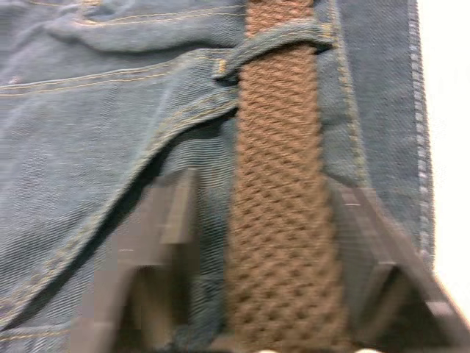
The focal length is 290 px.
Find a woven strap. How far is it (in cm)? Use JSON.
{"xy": [284, 286], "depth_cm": 7.0}
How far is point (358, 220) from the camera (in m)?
0.07
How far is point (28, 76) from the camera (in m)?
0.19
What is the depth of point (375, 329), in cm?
6.2
